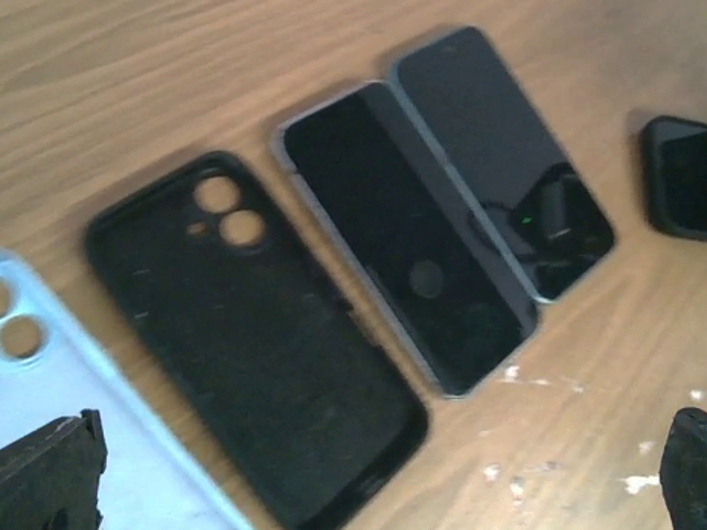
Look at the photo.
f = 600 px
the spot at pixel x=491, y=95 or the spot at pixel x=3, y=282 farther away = The spot at pixel x=491, y=95
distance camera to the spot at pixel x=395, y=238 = 0.271 metres
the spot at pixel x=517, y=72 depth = 0.334 metres
